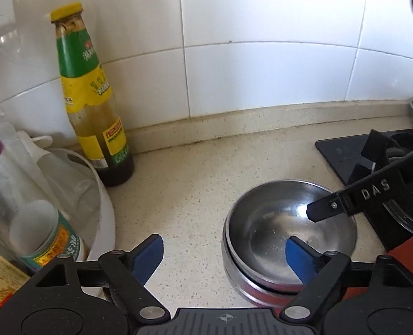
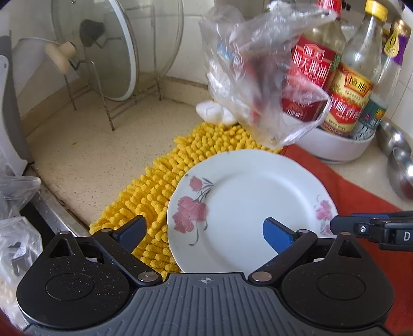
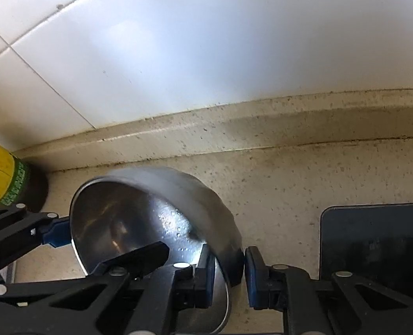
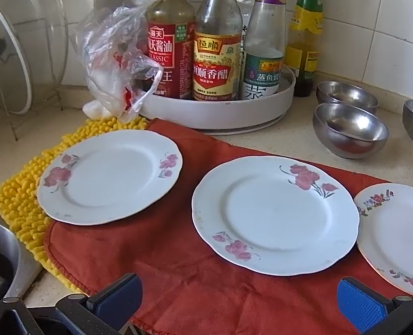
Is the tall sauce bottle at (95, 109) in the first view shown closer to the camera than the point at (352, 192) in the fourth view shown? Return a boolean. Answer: true
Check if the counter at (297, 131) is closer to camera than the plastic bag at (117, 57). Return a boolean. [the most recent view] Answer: false
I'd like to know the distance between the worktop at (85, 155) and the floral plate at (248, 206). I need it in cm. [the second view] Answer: roughly 24.9 centimetres
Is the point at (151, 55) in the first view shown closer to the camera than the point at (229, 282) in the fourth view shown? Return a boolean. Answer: false
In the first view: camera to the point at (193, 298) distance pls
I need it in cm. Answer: roughly 24.4 centimetres
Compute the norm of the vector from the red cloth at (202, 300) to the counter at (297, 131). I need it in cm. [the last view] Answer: roughly 33.8 centimetres
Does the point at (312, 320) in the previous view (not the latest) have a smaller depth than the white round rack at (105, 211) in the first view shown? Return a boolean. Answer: true
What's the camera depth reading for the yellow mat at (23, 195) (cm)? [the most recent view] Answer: roughly 32.7 centimetres
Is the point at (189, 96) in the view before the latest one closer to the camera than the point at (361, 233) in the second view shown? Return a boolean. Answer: false
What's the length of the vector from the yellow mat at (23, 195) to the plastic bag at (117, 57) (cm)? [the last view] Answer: roughly 20.9 centimetres
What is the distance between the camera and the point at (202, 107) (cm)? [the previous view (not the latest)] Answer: roughly 23.6 centimetres
